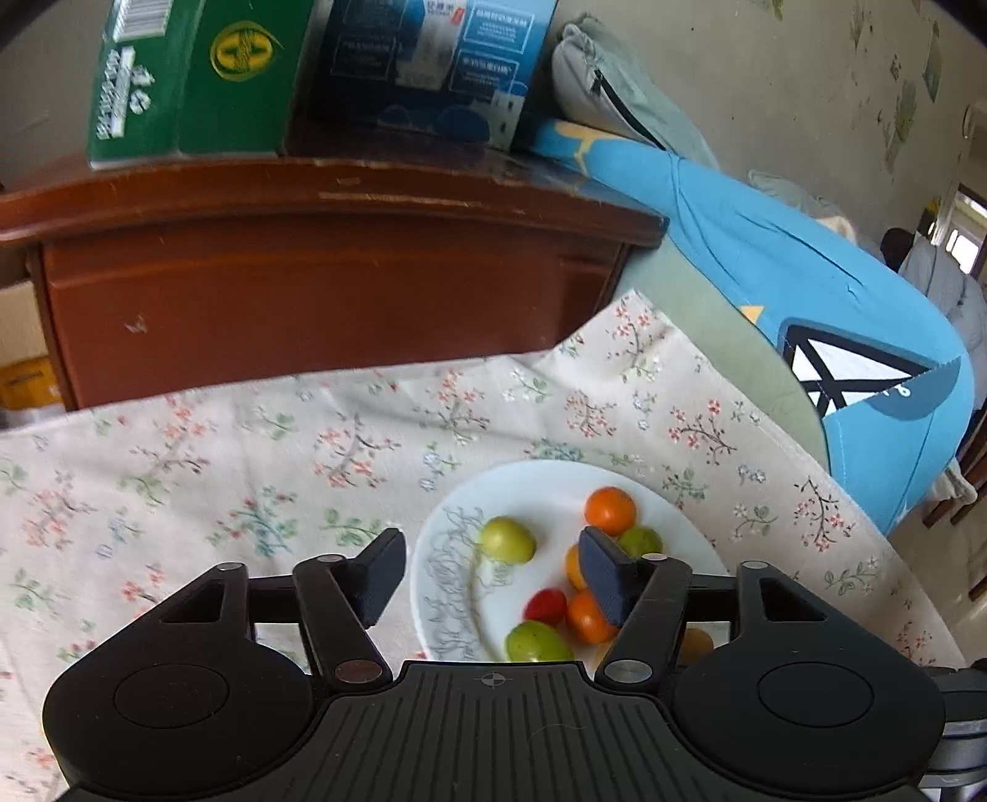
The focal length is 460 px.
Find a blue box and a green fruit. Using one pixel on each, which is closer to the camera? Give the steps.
Blue box: pixel (432, 62), depth ≈ 36.7 cm
Green fruit: pixel (507, 540), depth ≈ 24.5 cm
Depths: 24.5 < 36.7
Closer: green fruit
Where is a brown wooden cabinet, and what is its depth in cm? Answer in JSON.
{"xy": [309, 278], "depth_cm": 25.8}
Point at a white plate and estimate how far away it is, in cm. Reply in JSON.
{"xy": [556, 488], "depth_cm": 30.0}
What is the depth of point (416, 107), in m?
0.40
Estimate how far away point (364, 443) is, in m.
0.29
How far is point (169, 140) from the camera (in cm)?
15.2
